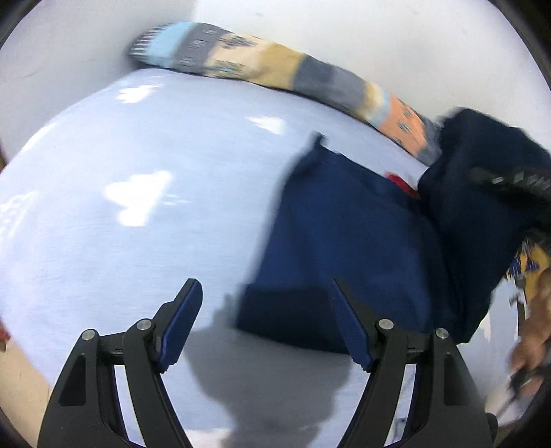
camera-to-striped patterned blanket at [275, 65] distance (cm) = 48.3
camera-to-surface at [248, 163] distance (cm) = 30.5
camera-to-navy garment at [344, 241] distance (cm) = 23.6
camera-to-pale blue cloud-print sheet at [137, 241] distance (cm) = 19.5
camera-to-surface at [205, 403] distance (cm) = 12.7
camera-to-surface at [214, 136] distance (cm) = 32.9
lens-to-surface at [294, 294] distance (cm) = 19.0
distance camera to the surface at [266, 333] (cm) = 16.4
